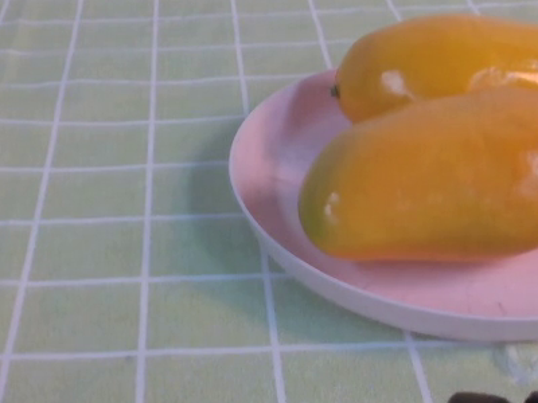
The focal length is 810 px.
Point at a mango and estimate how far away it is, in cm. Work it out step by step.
Position in the image: (478, 176)
Edges: (461, 96), (461, 261)
Size in the image = 261 - 96 = 165 px
Physical size ≈ 6.1 cm
Depth = focal length · physical size / size in the image = 810 · 6.1 / 165 = 29.9 cm
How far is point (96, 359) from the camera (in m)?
0.287
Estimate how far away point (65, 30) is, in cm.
48.4
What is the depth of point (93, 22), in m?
0.490
